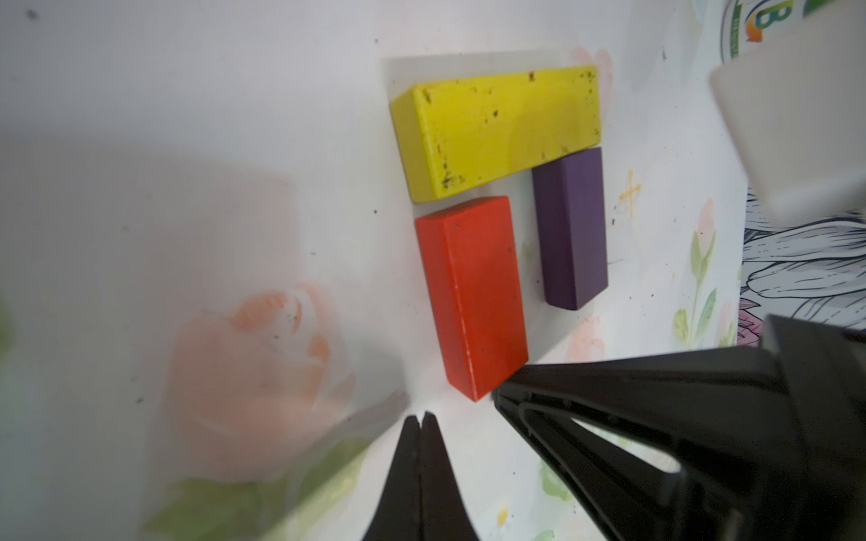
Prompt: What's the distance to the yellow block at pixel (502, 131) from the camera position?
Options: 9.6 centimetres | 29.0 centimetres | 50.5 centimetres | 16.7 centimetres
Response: 9.6 centimetres

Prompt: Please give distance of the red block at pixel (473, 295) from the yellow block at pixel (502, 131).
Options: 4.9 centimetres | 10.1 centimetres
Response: 4.9 centimetres

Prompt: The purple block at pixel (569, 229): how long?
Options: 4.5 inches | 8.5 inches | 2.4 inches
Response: 2.4 inches

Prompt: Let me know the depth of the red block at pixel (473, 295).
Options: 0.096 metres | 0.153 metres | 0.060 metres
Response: 0.096 metres

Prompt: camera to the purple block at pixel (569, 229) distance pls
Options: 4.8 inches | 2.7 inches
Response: 4.8 inches

